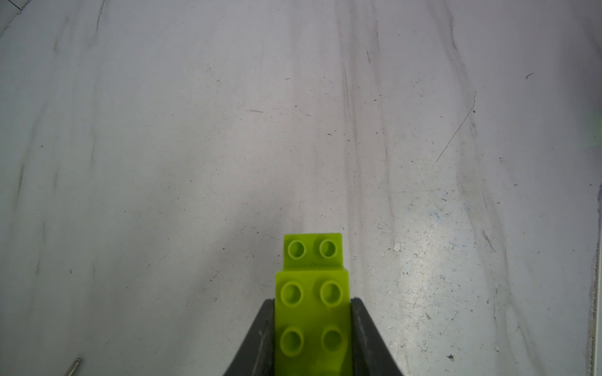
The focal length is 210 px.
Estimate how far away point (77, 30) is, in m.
0.213
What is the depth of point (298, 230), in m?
0.186
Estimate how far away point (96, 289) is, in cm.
17.2
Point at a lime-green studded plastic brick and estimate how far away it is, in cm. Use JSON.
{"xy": [312, 307], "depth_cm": 7.9}
